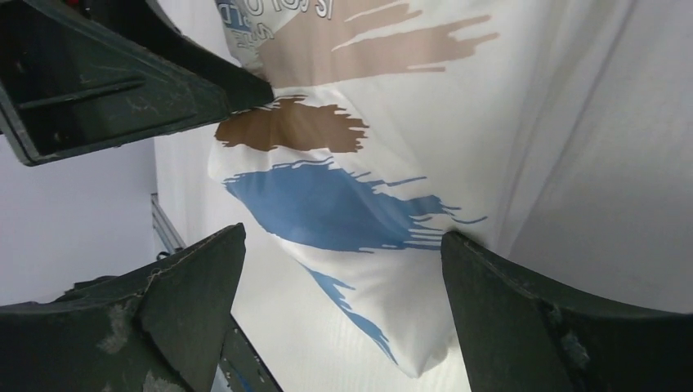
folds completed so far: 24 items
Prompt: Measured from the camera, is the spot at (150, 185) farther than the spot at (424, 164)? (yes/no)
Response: yes

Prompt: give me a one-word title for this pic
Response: Brushstrokes

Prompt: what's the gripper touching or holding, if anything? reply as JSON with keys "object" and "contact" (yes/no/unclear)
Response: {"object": "white crumpled material with brushstroke print", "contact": "unclear"}

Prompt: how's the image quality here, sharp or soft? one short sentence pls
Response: The image is a bit soft and grainy, with dull lighting.

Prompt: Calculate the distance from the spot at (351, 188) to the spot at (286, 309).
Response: Measured point to point, the spot at (351, 188) and the spot at (286, 309) are 177 mm apart.

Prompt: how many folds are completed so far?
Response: 24 items

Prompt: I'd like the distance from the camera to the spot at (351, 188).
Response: From the lens, the spot at (351, 188) is about 164 mm away.

